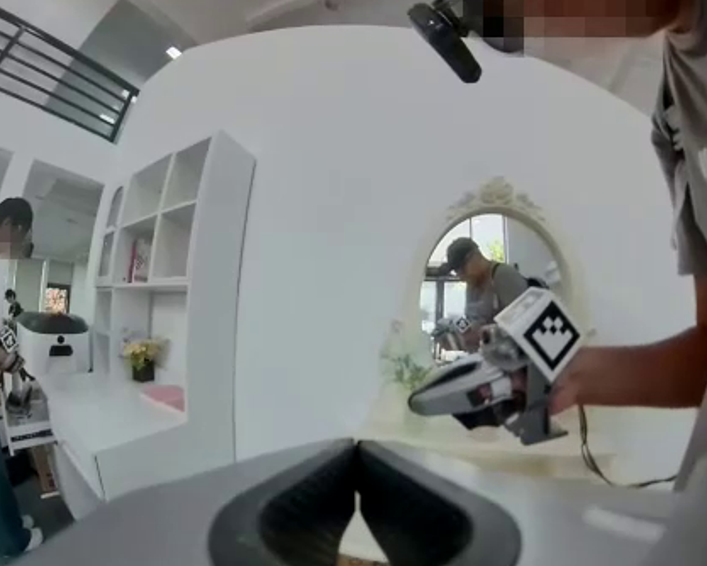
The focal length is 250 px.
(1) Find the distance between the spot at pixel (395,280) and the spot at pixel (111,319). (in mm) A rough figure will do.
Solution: 1397 millimetres.
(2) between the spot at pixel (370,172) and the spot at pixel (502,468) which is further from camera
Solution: The spot at pixel (370,172).
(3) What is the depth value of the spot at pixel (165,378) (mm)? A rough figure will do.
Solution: 1113 millimetres.
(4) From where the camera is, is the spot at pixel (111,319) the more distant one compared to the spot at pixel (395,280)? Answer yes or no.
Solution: Yes.
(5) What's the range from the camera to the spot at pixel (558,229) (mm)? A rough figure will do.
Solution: 686 millimetres.
